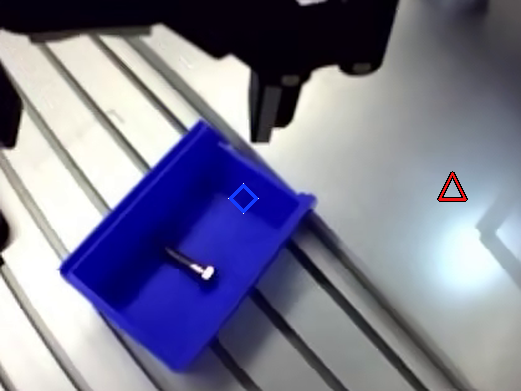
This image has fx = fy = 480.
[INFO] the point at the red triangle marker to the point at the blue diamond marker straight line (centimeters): 20.0
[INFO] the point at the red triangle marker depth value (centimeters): 42.8
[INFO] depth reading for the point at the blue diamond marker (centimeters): 39.6
